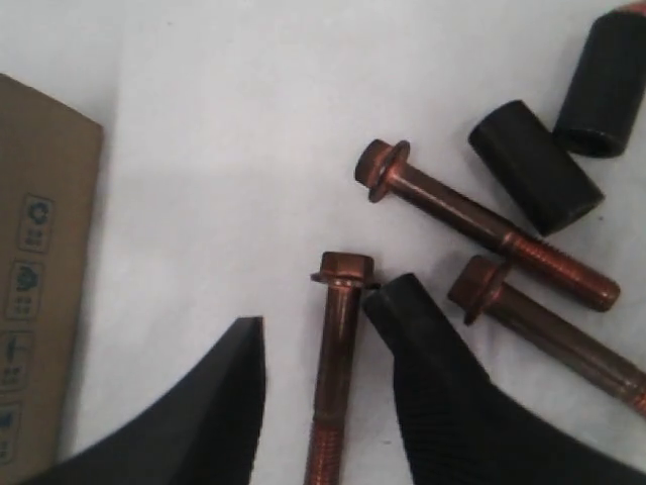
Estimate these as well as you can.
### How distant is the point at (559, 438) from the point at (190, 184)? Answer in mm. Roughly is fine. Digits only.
133

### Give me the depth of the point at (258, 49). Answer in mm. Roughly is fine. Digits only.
171

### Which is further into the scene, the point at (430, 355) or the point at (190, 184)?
point at (190, 184)

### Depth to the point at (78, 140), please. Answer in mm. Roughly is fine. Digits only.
170

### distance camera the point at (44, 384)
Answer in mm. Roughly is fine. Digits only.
157

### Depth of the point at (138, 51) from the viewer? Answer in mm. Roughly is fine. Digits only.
185

